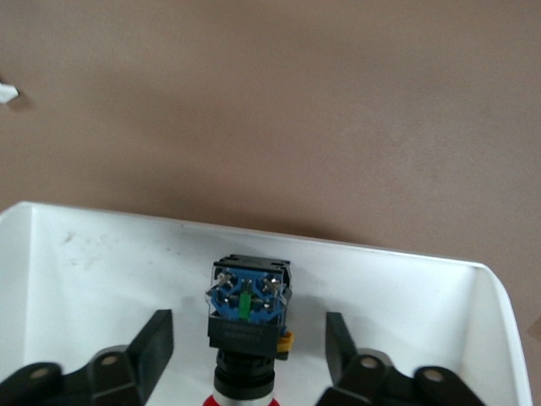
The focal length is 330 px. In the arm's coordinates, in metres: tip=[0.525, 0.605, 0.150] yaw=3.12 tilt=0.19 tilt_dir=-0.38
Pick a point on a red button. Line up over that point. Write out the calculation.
Red button: pixel (247, 300)
Where the gripper would land: (251, 322)
Error right in the picture: about -0.001 m
Error up in the picture: about 0.011 m
Picture right, in the arm's axes = (cos(yaw), sin(yaw)) = (cos(3.12), sin(3.12)) = (-1.000, 0.022)
Picture up, in the arm's axes = (-sin(yaw), cos(yaw)) = (-0.022, -1.000)
Move = error right * picture right + error up * picture up = -0.001 * (-1.000, 0.022) + 0.011 * (-0.022, -1.000) = (0.001, -0.011) m
Target = tip + move = (0.525, 0.605) + (0.001, -0.011) = (0.526, 0.594) m
Length of the move = sqrt(0.001^2 + (-0.011)^2) = 0.011 m
Lined up before the move (within 0.02 m)? 0.011 < 0.02, so yes
